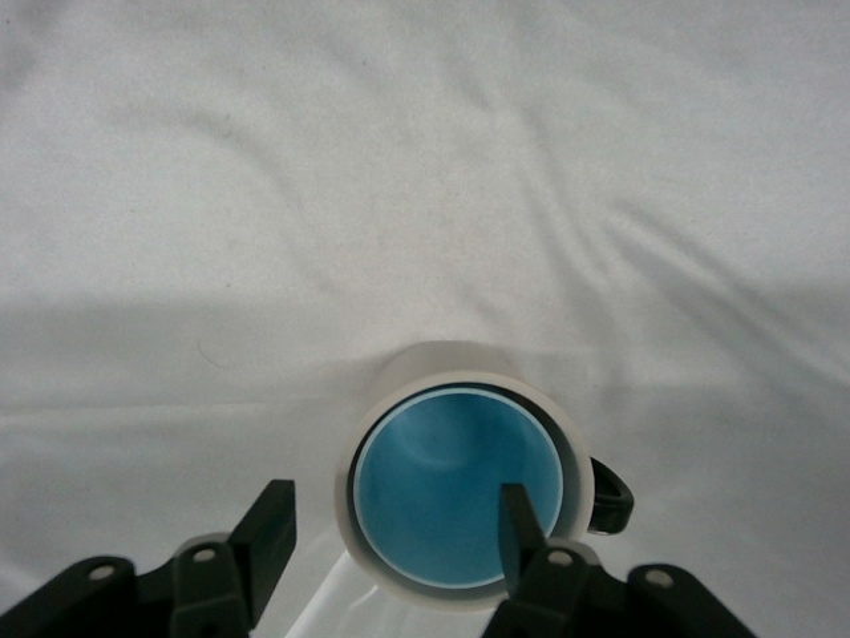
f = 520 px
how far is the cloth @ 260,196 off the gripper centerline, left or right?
7.2 centimetres left
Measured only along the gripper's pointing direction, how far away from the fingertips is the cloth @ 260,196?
9.6 centimetres
